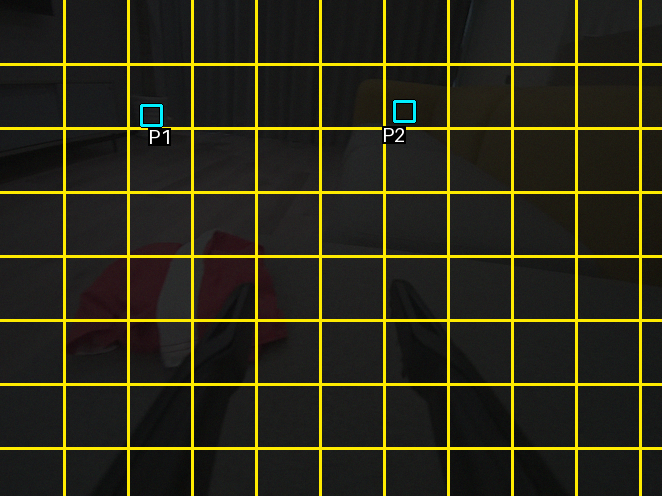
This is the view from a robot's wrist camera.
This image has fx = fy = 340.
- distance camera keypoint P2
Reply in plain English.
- The distance from the camera to keypoint P2 is 2801 millimeters.
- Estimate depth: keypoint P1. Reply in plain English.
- Keypoint P1 has a depth from the camera of 3063 millimeters.
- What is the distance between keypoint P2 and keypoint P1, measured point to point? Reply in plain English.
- Measured in 3D, the distance from keypoint P2 to keypoint P1 is 2262 millimeters.
